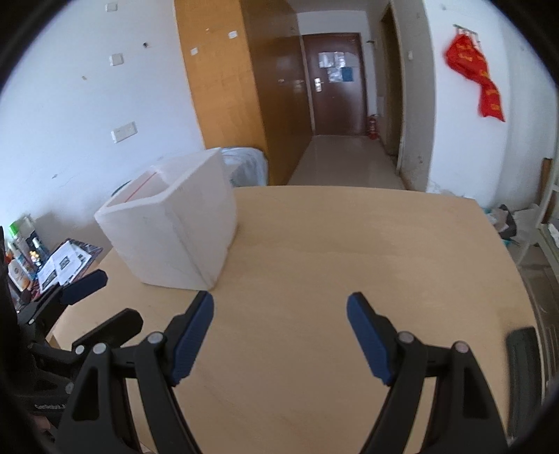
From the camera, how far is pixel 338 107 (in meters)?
3.202

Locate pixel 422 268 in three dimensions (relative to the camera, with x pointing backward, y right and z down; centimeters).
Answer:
(-27.0, 21.5, 4.6)

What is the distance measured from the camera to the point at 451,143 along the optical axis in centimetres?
101.3

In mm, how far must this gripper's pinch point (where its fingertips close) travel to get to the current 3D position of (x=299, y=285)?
165

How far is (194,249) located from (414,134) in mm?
1963

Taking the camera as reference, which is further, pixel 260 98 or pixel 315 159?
pixel 315 159

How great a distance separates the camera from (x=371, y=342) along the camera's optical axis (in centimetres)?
7.6

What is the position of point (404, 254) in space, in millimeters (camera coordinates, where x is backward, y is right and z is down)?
(-297, 196, 26)

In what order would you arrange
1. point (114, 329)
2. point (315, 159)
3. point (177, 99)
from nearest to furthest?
point (114, 329), point (177, 99), point (315, 159)

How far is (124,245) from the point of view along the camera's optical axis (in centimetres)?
26.8

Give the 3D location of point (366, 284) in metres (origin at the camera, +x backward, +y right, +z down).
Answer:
(-0.271, 0.118, 0.063)

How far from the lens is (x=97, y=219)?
9.37 inches

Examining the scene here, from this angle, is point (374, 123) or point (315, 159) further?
point (374, 123)

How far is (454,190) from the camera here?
1216 mm

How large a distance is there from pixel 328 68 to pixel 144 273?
3.992 metres

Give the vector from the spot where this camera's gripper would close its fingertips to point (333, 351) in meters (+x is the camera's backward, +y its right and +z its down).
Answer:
(-0.080, 0.058, 0.090)

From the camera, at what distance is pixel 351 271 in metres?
0.294

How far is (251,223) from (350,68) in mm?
3830

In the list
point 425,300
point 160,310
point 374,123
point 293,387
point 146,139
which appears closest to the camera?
point 293,387

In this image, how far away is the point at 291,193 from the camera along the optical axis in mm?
489

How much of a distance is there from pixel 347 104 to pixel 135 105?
11.114 feet

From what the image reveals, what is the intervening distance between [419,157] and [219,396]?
1908mm

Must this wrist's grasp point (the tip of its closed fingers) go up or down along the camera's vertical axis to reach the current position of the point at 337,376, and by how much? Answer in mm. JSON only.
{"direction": "down", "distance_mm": 109}

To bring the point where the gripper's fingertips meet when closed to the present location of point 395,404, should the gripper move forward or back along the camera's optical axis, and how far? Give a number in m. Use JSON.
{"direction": "back", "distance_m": 0.088}

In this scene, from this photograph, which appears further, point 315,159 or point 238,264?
point 315,159

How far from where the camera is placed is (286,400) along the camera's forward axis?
0.571 feet

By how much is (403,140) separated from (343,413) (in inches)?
91.88
